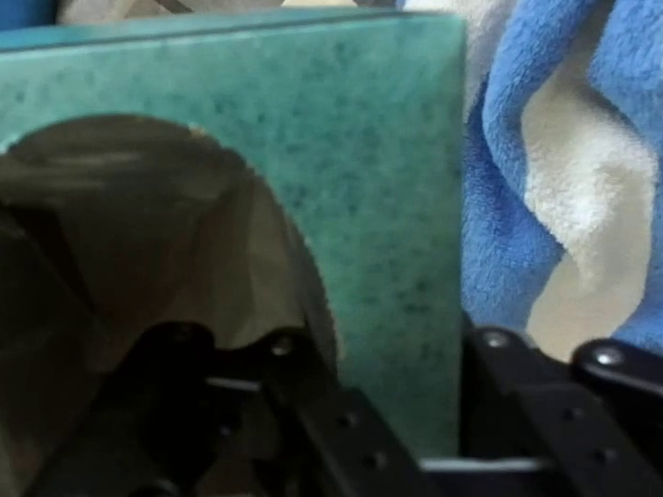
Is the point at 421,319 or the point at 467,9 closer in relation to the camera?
the point at 421,319

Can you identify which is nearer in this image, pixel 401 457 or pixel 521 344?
pixel 401 457

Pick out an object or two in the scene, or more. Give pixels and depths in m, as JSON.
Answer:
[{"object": "light blue box", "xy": [390, 117], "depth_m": 0.103}]

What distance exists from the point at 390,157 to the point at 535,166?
248mm

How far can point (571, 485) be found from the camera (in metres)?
0.088

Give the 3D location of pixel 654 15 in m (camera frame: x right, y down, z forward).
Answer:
(0.122, -0.089, 0.266)

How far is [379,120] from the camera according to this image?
0.338 ft

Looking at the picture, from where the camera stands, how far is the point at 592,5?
29.0 centimetres

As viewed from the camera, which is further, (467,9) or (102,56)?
(467,9)

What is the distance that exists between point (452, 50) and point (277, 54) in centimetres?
2.6

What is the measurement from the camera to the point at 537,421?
0.100m

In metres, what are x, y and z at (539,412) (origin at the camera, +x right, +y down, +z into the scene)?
(0.030, 0.024, 0.102)

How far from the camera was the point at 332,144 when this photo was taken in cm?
10.3

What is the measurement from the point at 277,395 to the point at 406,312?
1.03 inches

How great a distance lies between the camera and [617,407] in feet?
0.394

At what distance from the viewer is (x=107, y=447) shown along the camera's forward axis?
97 millimetres

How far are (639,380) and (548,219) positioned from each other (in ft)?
0.772

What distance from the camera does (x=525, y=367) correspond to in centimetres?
12.3
